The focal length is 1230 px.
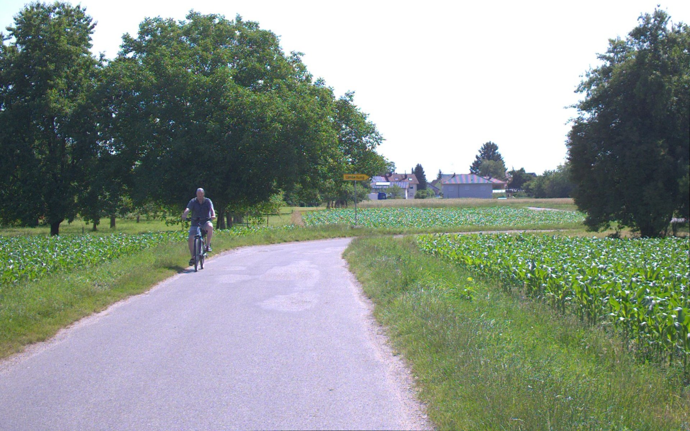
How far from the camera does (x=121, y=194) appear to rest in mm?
66848

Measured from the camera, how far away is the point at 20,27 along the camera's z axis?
2788 inches

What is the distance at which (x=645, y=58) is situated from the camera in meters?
54.6

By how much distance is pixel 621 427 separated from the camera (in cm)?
722

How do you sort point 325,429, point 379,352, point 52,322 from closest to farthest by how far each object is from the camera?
point 325,429, point 379,352, point 52,322

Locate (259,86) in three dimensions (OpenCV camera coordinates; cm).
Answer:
(-466, -695, 6874)

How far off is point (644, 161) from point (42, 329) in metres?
41.1

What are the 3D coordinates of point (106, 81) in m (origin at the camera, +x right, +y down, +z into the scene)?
(-13.99, -7.66, 73.11)

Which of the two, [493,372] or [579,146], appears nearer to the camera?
[493,372]

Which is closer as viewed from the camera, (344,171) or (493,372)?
(493,372)

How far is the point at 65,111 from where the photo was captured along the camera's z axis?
220 ft

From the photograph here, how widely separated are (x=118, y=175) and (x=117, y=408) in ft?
193

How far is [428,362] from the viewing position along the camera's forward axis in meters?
11.0

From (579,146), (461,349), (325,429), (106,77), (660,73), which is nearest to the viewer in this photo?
(325,429)

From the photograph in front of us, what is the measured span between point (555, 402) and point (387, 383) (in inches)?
124

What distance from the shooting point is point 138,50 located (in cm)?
7067

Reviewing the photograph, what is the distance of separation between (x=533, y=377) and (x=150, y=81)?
58287 millimetres

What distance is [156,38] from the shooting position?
7245cm

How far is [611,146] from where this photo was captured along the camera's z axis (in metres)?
53.3

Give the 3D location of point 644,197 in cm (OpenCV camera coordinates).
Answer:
(1279, -57, 5215)

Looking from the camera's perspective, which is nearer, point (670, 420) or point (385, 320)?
point (670, 420)

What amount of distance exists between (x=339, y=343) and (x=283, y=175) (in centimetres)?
5260

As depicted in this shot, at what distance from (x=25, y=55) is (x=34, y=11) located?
318cm
